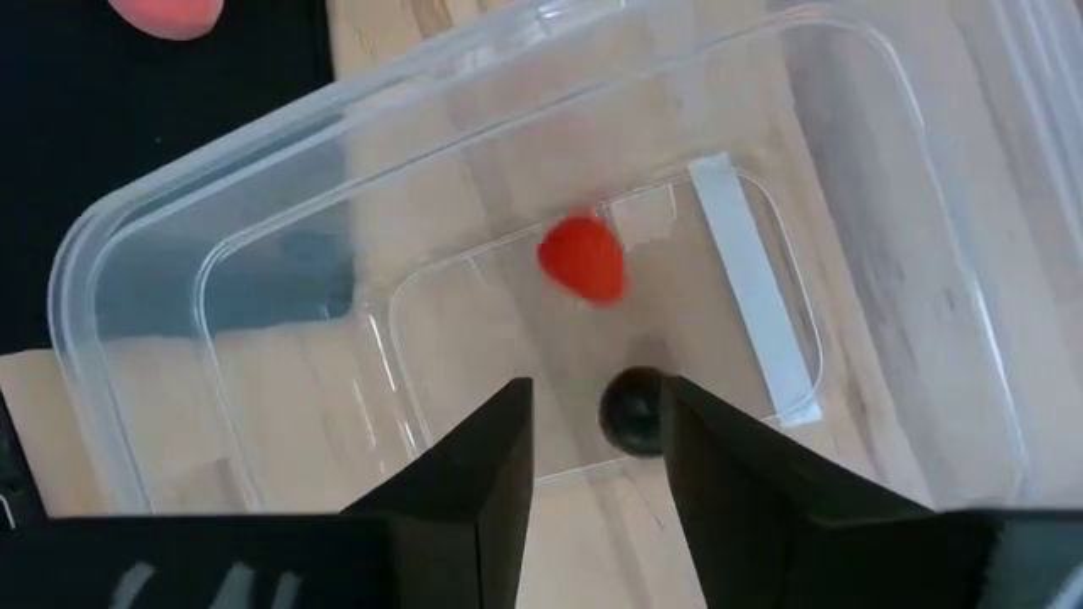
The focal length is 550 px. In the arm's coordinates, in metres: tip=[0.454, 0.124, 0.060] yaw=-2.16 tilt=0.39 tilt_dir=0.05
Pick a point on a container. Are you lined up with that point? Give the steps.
Container: at (506, 290)
Going straight down, the gripper lands at: (634, 358)
Offset right in the picture: about -0.041 m
Offset up in the picture: about 0.021 m
Picture right, in the arm's axes = (cos(yaw), sin(yaw)) = (cos(-2.16), sin(-2.16)) = (-0.556, -0.831)
Picture up, in the arm's axes = (-sin(yaw), cos(yaw)) = (0.831, -0.556)
Move = offset right * picture right + offset up * picture up = -0.041 * (-0.556, -0.831) + 0.021 * (0.831, -0.556) = (0.040, 0.022) m
Goal = tip + move = (0.454, 0.124) + (0.040, 0.022) = (0.494, 0.146) m
Distance to move = sqrt(0.040^2 + 0.022^2) = 0.046 m
Lined up (within 0.02 m)? 0.046 >= 0.02, so no
